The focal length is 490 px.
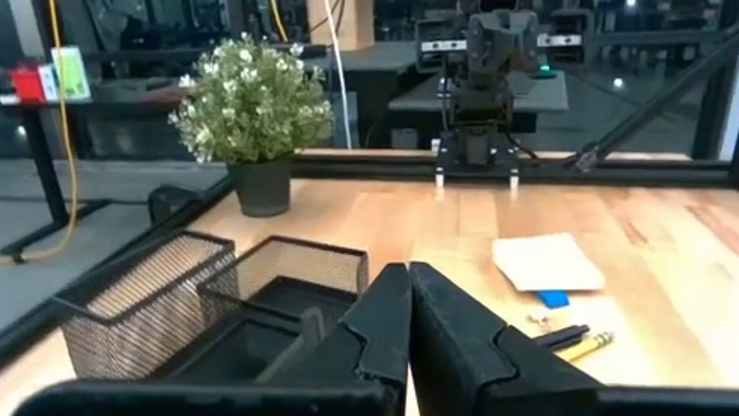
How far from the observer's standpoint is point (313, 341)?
0.348 m

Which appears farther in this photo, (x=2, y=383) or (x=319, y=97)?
(x=319, y=97)

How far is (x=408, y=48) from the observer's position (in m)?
1.220

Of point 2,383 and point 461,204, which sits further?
point 461,204

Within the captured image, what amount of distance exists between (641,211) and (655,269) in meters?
0.150

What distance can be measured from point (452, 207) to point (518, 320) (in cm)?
25.1

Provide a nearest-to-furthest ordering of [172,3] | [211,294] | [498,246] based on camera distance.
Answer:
[211,294] < [498,246] < [172,3]

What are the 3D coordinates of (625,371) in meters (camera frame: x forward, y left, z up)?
(0.346, -0.180, -0.115)

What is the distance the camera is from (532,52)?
1.638 ft

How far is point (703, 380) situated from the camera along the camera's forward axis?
336mm

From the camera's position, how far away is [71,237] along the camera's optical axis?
2.520m

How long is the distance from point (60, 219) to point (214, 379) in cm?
286.1

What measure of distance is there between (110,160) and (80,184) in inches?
11.78

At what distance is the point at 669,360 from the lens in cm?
35.4

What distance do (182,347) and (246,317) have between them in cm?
4.9

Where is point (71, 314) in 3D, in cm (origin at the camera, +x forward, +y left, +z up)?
(27.0, 16.8, -6.0)

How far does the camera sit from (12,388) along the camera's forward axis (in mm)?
344

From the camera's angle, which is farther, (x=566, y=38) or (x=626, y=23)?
(x=626, y=23)

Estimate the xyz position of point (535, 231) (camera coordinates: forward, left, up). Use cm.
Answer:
(56.2, -18.9, -2.7)

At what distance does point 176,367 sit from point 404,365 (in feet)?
1.005

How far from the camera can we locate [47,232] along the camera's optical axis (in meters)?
2.586

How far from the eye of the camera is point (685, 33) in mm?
2693

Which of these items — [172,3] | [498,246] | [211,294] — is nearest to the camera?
[211,294]
